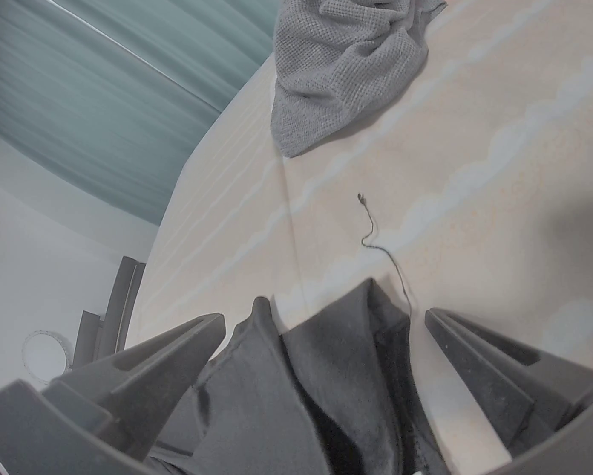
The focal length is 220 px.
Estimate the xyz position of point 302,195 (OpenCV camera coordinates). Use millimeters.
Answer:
(5, -35, 182)

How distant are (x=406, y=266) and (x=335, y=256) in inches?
1.79

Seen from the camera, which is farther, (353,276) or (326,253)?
(326,253)

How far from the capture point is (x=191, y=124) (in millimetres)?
1402

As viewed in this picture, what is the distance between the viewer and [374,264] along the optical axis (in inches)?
4.41

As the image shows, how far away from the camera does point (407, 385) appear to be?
0.251 feet

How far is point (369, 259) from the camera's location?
115mm

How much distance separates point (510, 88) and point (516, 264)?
0.100m

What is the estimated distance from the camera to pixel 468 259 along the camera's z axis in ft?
0.251

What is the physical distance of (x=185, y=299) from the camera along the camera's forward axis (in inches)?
12.81

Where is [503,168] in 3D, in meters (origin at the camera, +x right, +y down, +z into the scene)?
(0.094, -0.029, 0.071)

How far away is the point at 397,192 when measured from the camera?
0.373 feet

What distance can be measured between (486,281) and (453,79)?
0.129 meters

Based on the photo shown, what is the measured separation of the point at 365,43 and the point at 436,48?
2.57 inches

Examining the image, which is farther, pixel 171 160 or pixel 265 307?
pixel 171 160

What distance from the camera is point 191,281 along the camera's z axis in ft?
1.076

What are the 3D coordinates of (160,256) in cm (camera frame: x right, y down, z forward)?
(-43.0, 6.8, 65.0)

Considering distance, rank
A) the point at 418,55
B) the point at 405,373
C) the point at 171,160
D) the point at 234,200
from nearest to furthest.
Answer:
the point at 405,373
the point at 418,55
the point at 234,200
the point at 171,160

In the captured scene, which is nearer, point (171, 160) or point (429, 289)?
point (429, 289)

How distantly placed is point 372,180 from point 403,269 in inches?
2.40

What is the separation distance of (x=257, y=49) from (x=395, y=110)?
1369 mm

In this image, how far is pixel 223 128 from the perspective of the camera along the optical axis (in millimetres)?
687

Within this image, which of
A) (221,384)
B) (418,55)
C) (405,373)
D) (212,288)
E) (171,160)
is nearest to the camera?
(405,373)
